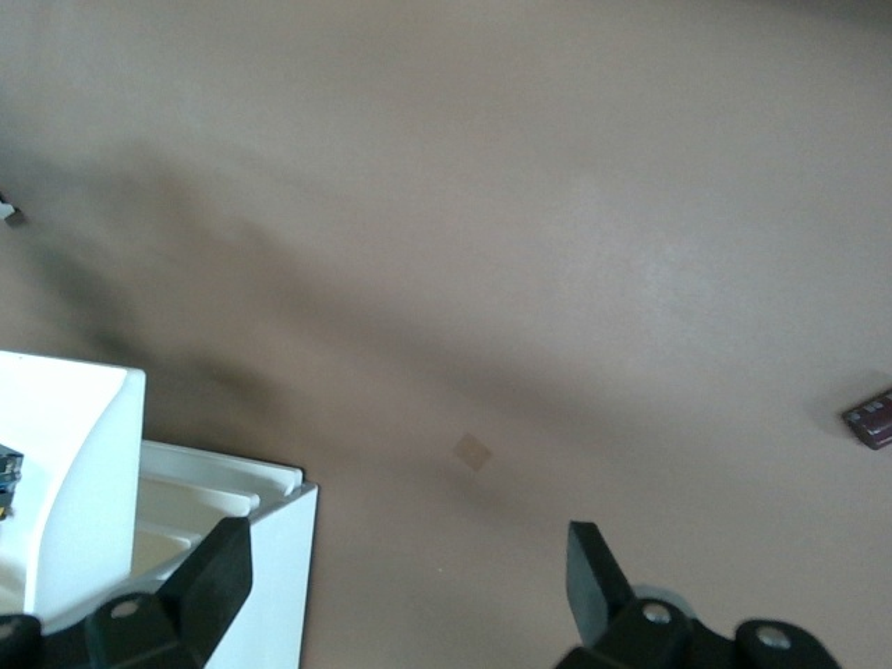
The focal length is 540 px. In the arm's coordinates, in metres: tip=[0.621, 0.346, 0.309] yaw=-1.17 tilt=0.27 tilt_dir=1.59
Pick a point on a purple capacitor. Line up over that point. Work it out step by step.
Purple capacitor: at (869, 418)
Spot straight below the gripper: (525, 399)
Gap right in the image: about 0.250 m
Gap up in the image: about -0.007 m
Image right, in the arm's axes = (cos(yaw), sin(yaw)) = (cos(-1.17), sin(-1.17)) = (0.390, -0.921)
Image up, in the arm's axes = (-sin(yaw), cos(yaw)) = (0.921, 0.390)
Move = gap right * image right + gap up * image up = 0.250 * (0.390, -0.921) + (-0.007) * (0.921, 0.390) = (0.091, -0.233) m
New position = tip + move = (0.621, 0.346) + (0.091, -0.233) = (0.712, 0.113) m
Length of the move = sqrt(0.091^2 + (-0.233)^2) = 0.250 m
Lined up already (within 0.02 m)? 0.250 >= 0.02, so no
